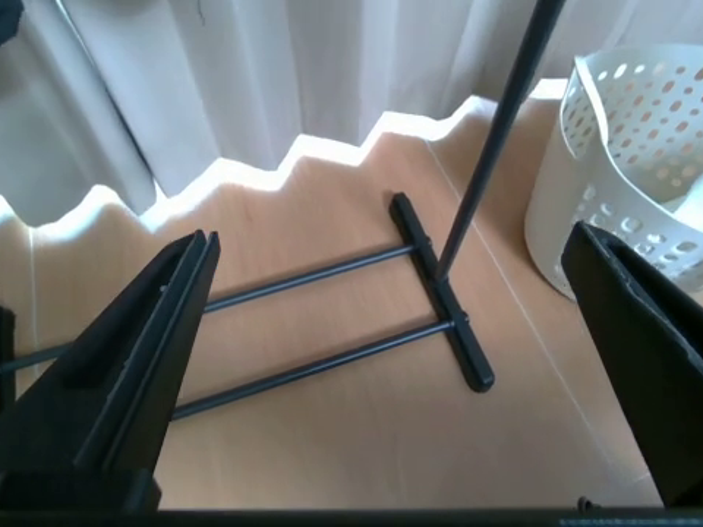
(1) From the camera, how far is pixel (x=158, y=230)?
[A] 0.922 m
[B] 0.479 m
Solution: [A] 0.922 m
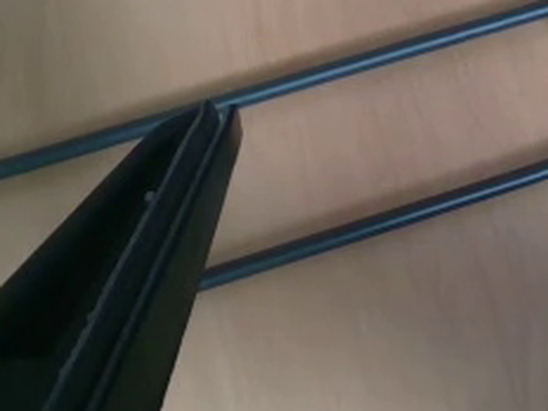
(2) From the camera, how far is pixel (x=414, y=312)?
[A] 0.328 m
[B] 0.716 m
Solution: [B] 0.716 m
